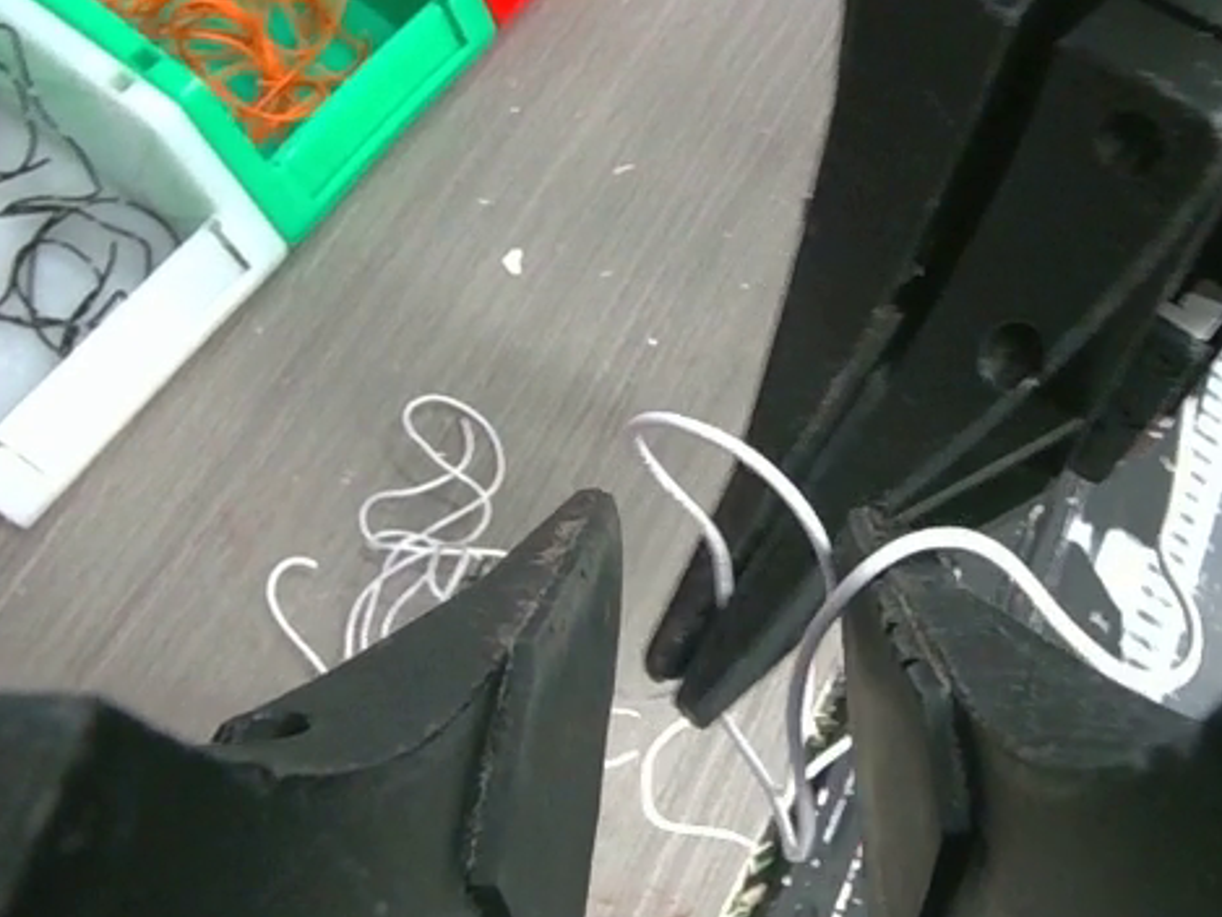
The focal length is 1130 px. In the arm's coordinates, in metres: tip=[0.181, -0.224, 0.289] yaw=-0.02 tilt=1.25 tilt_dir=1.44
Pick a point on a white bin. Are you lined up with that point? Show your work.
White bin: pixel (71, 399)
Spot straight below the gripper: (480, 690)
Error right in the picture ≈ -0.134 m
Error up in the picture ≈ 0.076 m
Picture right, in the arm's axes = (cos(yaw), sin(yaw)) = (cos(-0.02), sin(-0.02)) = (1.000, -0.020)
Picture up, in the arm's axes = (-sin(yaw), cos(yaw)) = (0.020, 1.000)
Move = error right × picture right + error up × picture up = -0.134 × (1.000, -0.020) + 0.076 × (0.020, 1.000) = (-0.132, 0.079) m
New position = tip + move = (0.181, -0.224) + (-0.132, 0.079) = (0.049, -0.145) m
Distance to move = √((-0.132)² + 0.079²) = 0.154 m
Lined up (within 0.02 m)? 0.154 ≥ 0.02, so no
